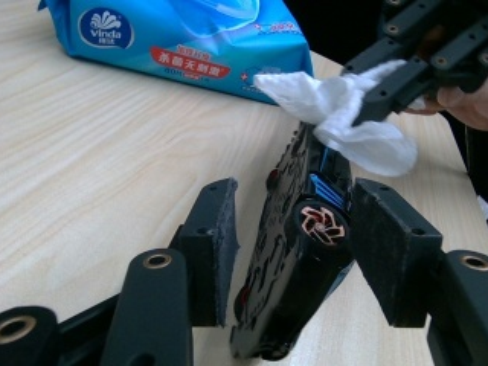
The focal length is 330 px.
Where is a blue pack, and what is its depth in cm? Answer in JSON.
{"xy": [203, 43], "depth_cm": 24.9}
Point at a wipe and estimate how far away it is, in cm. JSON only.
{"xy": [322, 102], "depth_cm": 14.9}
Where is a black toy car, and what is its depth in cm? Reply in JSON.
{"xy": [302, 258], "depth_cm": 7.9}
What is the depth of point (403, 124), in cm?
38.4
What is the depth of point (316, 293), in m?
0.083
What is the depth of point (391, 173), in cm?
14.4
